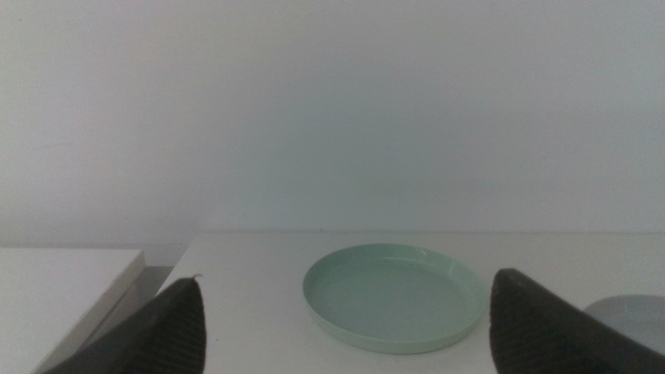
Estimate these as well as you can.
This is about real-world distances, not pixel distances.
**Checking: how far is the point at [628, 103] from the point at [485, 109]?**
179 mm

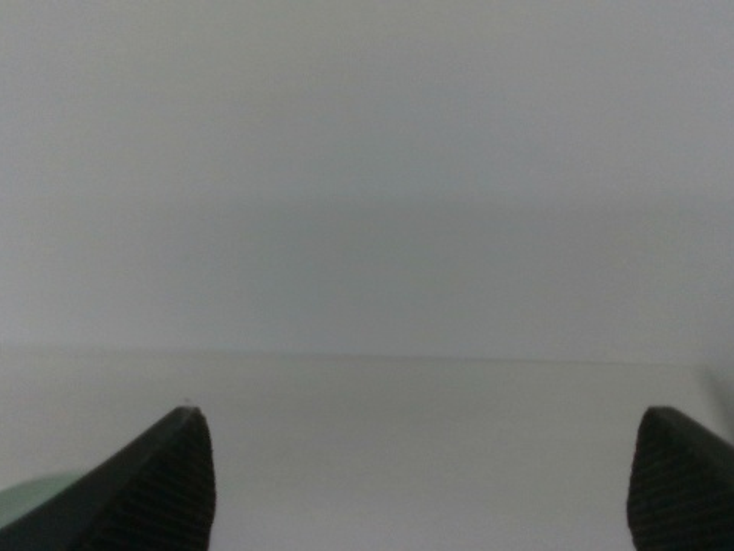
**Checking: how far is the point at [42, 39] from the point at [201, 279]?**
250 mm

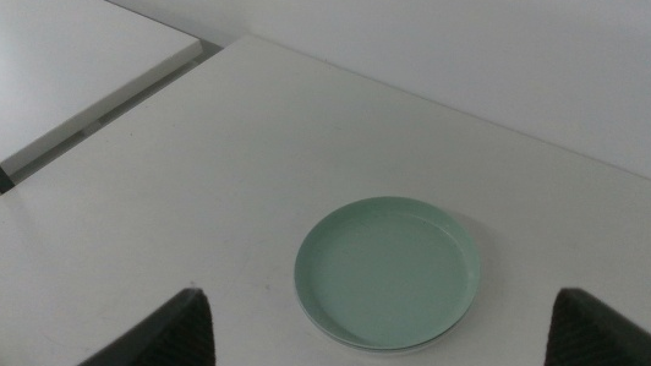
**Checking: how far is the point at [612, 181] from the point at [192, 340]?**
638 mm

